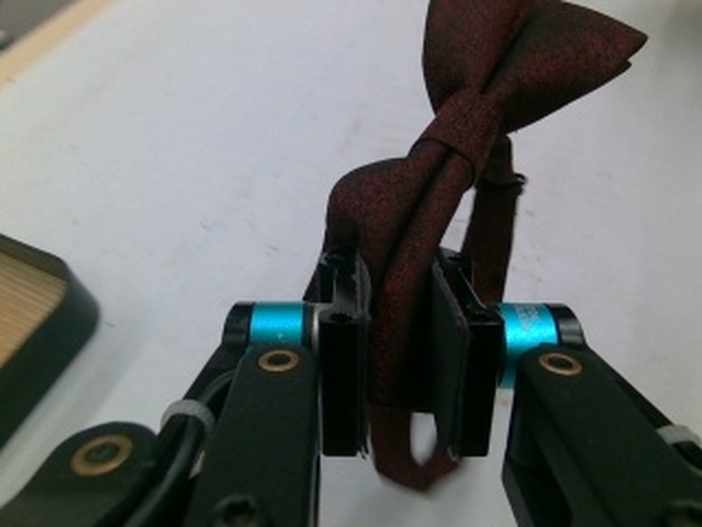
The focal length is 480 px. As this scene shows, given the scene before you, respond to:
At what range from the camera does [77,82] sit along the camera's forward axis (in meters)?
0.32

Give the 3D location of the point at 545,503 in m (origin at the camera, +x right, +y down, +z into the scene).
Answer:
(0.027, 0.033, 0.066)

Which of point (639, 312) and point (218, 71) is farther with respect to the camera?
point (218, 71)

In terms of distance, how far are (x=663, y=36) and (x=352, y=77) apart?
211mm

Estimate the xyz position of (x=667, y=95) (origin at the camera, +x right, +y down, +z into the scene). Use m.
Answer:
(0.189, -0.100, 0.285)

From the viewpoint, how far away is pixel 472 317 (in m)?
0.08

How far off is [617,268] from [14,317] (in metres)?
0.27

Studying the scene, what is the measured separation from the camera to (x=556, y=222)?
0.24 m

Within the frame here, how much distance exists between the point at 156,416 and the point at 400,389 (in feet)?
0.45

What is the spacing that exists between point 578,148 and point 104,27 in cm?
34.3

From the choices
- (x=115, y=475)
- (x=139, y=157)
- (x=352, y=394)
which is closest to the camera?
(x=115, y=475)

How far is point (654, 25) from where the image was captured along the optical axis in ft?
1.07

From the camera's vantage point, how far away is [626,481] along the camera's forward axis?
0.159ft

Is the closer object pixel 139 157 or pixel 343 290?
pixel 343 290

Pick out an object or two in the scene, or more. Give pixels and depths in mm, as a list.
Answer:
- cloth [450, 141]: 90 mm

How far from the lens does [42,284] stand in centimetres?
21.6

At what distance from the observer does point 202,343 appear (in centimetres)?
20.8

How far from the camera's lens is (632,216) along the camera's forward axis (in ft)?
0.78
